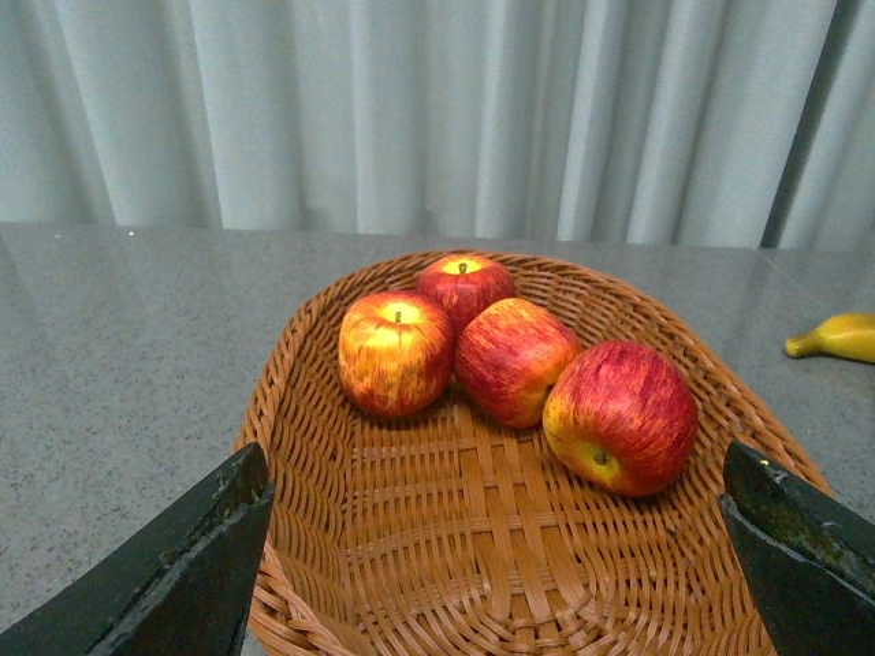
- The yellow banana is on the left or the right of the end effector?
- Right, no doubt.
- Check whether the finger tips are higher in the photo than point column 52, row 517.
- Yes.
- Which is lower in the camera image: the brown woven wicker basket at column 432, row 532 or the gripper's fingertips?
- The brown woven wicker basket at column 432, row 532 is lower in the camera image.
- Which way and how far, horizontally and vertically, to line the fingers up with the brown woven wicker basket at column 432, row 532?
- You'd go 11 millimeters left and 137 millimeters down.
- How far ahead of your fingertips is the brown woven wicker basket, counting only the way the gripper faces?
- About 97 millimeters along the axis.
